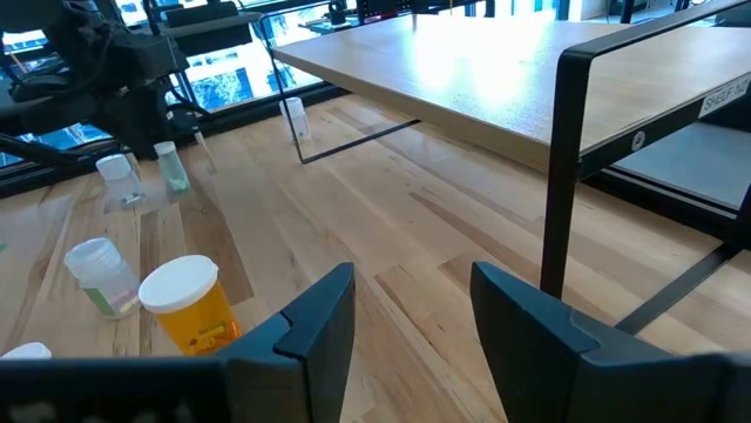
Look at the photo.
**Question:** How far should the end effector advance along its axis to be level with the white cap located at (178, 283)? Use a full sentence.
**Answer:** The fingertips would draw level with the white cap located at (178, 283) after a forward move of 10.4 centimeters.

**Question:** Using the camera on the wrist, should the hand be nudged up or down to point right at the white cap located at (178, 283)? Use a full sentence.
**Answer:** In this camera frame, the fingers aim at the white cap located at (178, 283) once they move down.

**Question:** Side offset from my fingertips to the white cap located at (178, 283)? Use a full sentence.
**Answer:** Seen from the wrist camera, the white cap located at (178, 283) is offset from the fingertips by 13.5 centimeters to the left.

